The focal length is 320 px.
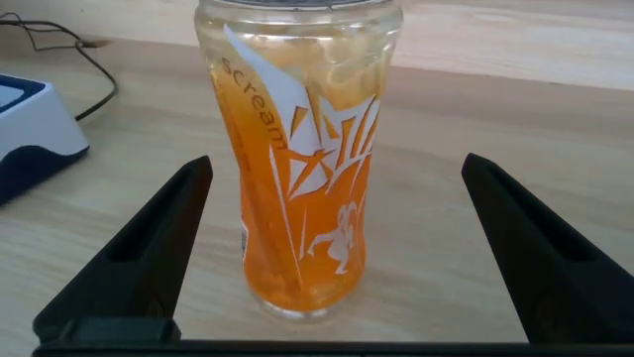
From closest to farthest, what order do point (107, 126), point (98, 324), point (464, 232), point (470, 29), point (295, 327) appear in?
1. point (98, 324)
2. point (295, 327)
3. point (464, 232)
4. point (107, 126)
5. point (470, 29)

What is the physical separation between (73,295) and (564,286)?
0.105 meters

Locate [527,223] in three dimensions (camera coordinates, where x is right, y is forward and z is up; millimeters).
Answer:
(56, 85, -11)

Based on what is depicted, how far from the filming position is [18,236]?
233 millimetres

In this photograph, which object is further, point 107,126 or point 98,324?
point 107,126

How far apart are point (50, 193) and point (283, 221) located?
0.817 feet

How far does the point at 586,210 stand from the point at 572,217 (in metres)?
0.018

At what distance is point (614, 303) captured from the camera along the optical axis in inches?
2.53

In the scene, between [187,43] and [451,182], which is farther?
[187,43]

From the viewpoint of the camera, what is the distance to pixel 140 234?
84 mm

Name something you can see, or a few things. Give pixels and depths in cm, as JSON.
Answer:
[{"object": "bottle", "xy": [301, 170], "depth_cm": 11.1}]

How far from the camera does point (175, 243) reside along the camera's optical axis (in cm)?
8.9

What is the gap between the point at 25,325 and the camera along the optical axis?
182 mm

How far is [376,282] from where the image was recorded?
202 mm

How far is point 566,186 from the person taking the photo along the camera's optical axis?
0.273 m

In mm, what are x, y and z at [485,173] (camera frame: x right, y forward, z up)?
(55, 104, 3)

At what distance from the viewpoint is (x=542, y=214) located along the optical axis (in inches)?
3.40

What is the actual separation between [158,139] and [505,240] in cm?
32.7
